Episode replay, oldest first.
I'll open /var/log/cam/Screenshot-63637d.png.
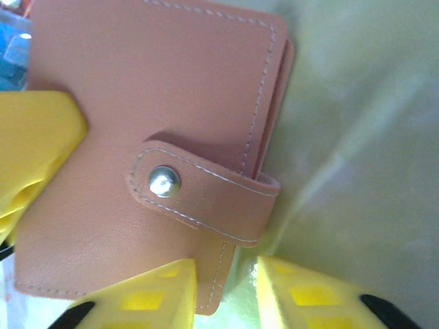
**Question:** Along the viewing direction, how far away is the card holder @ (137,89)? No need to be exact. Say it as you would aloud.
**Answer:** Eight centimetres

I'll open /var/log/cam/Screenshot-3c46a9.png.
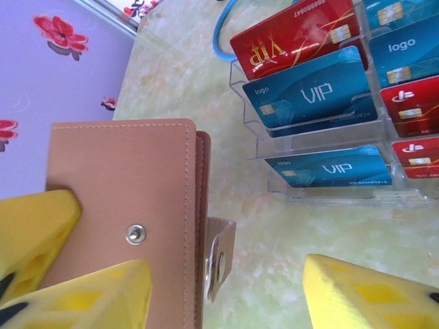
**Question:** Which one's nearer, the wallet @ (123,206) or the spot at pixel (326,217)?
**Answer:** The wallet @ (123,206)

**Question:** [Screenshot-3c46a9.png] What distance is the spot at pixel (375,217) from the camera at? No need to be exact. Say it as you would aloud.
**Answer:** Twenty centimetres

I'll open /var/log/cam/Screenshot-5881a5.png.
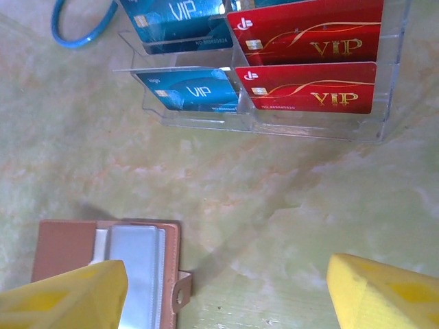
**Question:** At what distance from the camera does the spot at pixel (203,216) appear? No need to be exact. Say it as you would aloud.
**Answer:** Twenty-three centimetres

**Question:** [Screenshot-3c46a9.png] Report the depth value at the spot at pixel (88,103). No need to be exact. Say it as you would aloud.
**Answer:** Sixty-eight centimetres

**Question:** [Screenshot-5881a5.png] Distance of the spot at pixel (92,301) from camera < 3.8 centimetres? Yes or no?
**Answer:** No

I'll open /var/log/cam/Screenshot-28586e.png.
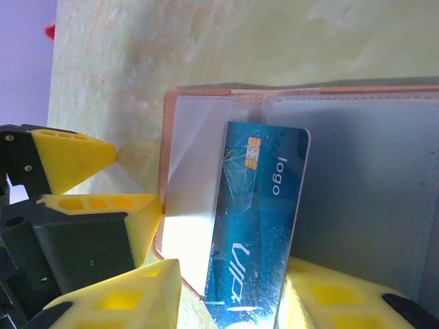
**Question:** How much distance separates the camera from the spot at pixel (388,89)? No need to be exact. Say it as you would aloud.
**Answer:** Eight centimetres

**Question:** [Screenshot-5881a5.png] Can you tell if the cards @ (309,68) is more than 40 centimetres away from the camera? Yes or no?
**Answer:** No

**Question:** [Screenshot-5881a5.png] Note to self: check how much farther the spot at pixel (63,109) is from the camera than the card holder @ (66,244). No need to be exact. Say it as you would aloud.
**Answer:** Eight centimetres

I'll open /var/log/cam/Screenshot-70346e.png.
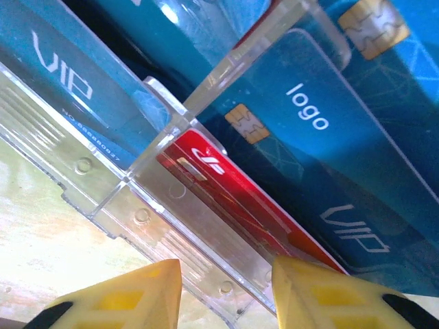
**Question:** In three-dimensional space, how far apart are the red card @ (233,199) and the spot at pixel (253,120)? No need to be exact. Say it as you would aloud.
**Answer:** Three centimetres

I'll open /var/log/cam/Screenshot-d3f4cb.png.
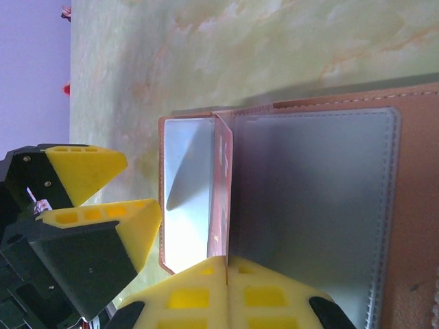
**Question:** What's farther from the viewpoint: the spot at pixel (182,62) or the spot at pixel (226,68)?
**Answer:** The spot at pixel (182,62)

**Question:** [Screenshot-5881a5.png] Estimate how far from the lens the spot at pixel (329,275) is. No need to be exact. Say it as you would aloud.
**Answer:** Nine centimetres

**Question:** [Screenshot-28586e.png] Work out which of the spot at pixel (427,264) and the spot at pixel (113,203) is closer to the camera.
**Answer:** The spot at pixel (427,264)

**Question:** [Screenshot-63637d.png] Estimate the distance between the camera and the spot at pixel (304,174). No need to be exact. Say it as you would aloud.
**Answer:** Eight centimetres

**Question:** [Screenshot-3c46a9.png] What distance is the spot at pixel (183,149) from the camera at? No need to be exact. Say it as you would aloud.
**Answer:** Twelve centimetres

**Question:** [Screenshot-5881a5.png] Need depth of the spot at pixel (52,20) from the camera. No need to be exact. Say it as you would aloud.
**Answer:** Forty centimetres

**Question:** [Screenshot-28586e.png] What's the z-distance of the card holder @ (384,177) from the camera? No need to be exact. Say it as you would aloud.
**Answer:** Eight centimetres

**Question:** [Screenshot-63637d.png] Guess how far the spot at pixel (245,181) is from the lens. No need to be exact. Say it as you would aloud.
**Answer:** Eight centimetres

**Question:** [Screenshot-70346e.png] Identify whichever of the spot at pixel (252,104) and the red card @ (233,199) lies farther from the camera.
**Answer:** The red card @ (233,199)

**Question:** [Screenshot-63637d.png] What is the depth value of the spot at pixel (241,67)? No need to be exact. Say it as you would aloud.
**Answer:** Eight centimetres

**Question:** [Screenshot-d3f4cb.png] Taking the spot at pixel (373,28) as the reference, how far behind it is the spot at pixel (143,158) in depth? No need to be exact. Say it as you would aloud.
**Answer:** Fifteen centimetres

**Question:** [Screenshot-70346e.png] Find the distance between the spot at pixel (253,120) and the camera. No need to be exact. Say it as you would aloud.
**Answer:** Seven centimetres

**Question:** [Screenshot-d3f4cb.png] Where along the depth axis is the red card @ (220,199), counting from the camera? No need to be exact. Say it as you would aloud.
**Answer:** Thirteen centimetres

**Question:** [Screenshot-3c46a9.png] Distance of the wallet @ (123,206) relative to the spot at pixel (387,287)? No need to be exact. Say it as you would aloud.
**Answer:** Ten centimetres

